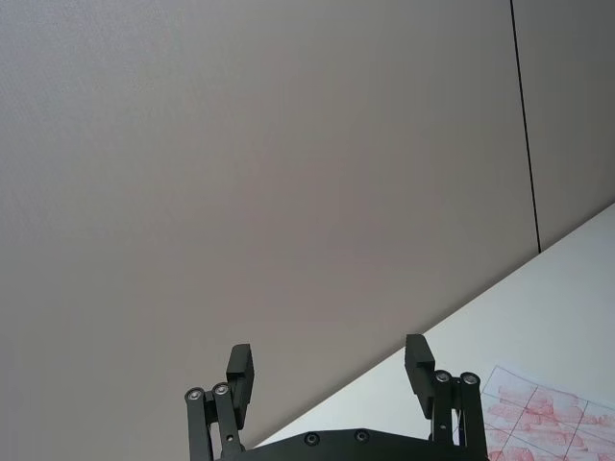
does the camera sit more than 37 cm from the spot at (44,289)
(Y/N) N
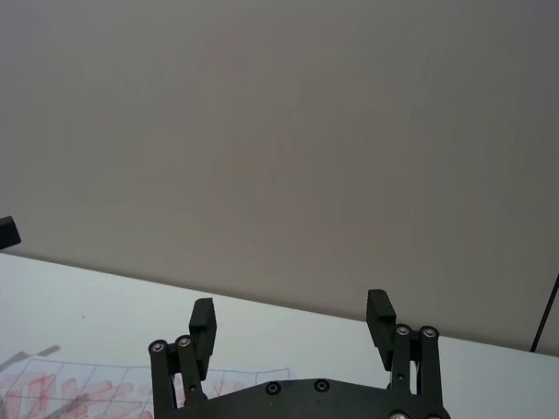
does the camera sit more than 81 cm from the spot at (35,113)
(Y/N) N
